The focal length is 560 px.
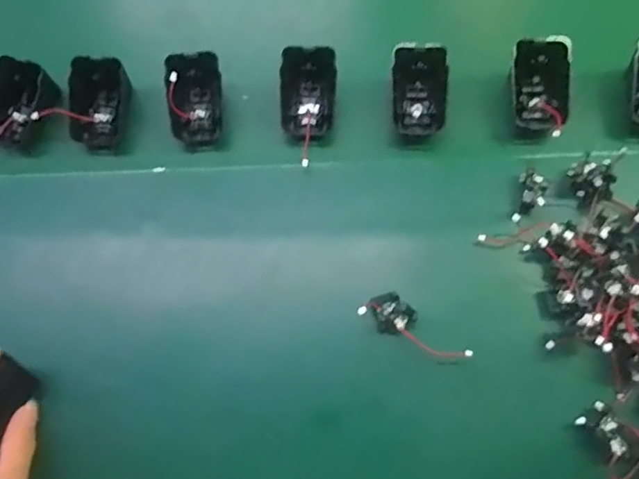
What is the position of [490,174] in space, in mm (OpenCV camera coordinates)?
(134, -51, 441)

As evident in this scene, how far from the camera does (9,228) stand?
0.454m

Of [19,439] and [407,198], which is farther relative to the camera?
[407,198]

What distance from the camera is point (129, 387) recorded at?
16.63 inches

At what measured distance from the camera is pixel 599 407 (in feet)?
1.201

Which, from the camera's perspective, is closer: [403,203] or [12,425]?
[12,425]

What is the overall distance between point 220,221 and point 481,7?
0.580 metres

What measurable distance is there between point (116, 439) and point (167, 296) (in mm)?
111

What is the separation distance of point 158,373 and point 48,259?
5.16 inches

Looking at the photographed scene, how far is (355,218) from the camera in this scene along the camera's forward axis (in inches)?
17.75

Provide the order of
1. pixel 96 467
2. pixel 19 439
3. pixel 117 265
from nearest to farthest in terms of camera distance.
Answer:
1. pixel 19 439
2. pixel 96 467
3. pixel 117 265

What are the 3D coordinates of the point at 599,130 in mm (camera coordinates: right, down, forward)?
(227, -89, 453)

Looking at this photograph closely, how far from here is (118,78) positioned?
462mm

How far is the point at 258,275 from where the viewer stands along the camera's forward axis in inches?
17.64

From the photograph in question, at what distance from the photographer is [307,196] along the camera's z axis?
454mm

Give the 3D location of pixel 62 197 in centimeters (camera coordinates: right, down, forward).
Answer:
(-20.9, -3.4, 45.6)

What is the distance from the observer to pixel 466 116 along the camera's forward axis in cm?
45.7

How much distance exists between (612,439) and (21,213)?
0.464 meters

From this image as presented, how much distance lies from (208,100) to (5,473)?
0.306 m

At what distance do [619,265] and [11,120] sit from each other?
479 mm

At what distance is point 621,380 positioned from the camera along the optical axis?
15.02 inches

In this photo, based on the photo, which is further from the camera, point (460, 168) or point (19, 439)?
point (460, 168)

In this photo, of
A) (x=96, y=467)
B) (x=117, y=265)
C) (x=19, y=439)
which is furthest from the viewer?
(x=117, y=265)
